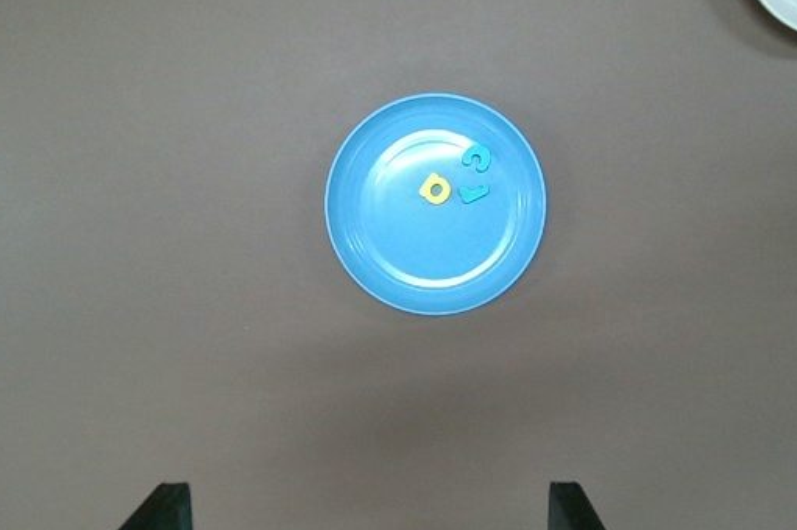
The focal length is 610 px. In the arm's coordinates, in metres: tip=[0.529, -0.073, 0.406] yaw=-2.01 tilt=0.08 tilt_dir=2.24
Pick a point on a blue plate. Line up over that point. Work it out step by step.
Blue plate: pixel (434, 189)
Where the gripper would land: (415, 263)
Offset right in the image: about 0.018 m
Offset up in the image: about 0.068 m
Image right, in the arm's axes = (cos(yaw), sin(yaw)) = (cos(-2.01), sin(-2.01)) = (-0.425, -0.905)
Image up, in the arm's axes = (-sin(yaw), cos(yaw)) = (0.905, -0.425)
Move = offset right * image right + offset up * image up = 0.018 * (-0.425, -0.905) + 0.068 * (0.905, -0.425) = (0.054, -0.045) m
Target = tip + move = (0.529, -0.073) + (0.054, -0.045) = (0.583, -0.118) m
Length of the move = sqrt(0.054^2 + (-0.045)^2) = 0.070 m
Lined up already (within 0.02 m)? 0.070 >= 0.02, so no
